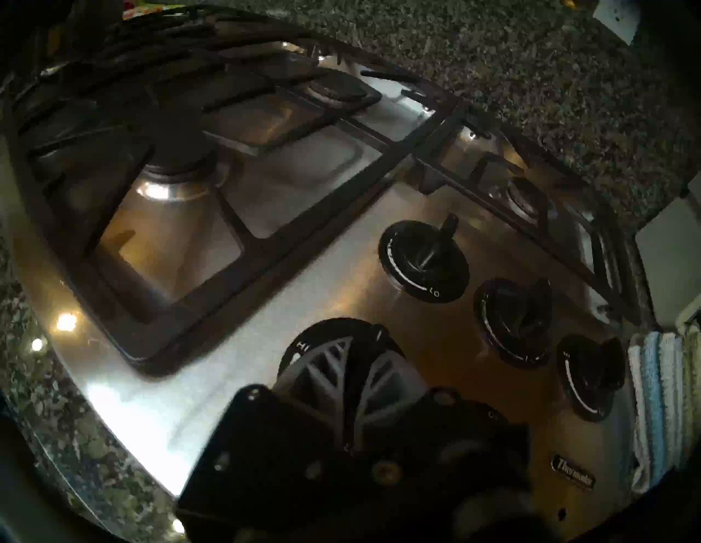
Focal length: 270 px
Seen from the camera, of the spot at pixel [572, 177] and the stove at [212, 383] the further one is the spot at pixel [572, 177].
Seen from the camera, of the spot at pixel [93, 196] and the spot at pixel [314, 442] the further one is the spot at pixel [93, 196].
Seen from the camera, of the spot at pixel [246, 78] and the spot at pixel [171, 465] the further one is the spot at pixel [246, 78].
